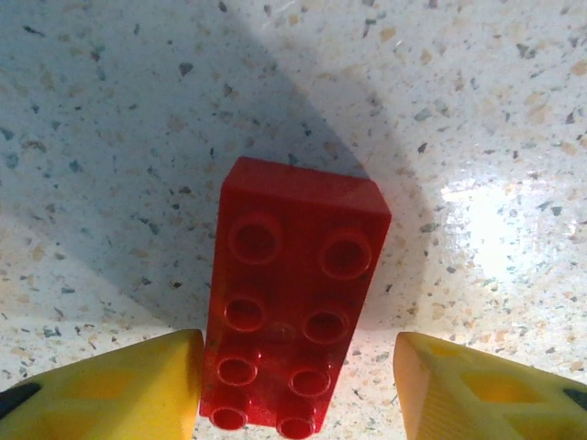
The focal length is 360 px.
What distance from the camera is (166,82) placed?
7.3 cm

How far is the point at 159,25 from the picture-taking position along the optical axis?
69 millimetres

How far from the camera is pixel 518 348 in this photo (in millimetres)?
102

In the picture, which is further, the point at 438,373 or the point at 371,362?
the point at 371,362

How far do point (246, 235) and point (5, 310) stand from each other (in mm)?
85

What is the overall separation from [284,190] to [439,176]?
38 mm

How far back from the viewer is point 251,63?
0.071 m

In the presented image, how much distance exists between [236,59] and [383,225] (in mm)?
44

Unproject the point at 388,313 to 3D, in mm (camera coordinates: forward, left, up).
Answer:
(98, -26, -26)

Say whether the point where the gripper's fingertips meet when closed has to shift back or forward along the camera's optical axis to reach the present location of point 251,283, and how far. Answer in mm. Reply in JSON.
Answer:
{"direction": "back", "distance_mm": 22}

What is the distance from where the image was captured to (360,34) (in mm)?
69

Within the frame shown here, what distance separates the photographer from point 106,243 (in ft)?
0.297

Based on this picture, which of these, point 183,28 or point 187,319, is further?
point 187,319

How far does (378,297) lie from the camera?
0.312 ft

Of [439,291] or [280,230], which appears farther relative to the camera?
[439,291]

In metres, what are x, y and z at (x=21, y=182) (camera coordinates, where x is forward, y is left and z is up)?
(0.084, 0.065, 0.009)

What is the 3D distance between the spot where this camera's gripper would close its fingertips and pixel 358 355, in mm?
22

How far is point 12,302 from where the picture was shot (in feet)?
0.327

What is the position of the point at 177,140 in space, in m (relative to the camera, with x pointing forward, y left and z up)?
(0.079, 0.026, 0.017)

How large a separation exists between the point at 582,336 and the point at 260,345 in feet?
0.299

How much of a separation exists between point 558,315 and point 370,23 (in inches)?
3.56

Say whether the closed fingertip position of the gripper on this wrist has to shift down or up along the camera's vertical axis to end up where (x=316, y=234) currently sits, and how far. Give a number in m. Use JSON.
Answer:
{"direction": "up", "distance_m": 0.032}

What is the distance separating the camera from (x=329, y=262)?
66 millimetres

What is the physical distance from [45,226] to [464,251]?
4.15 inches

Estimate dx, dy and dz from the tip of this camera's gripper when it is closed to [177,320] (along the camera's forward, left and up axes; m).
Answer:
(0.008, 0.034, 0.006)
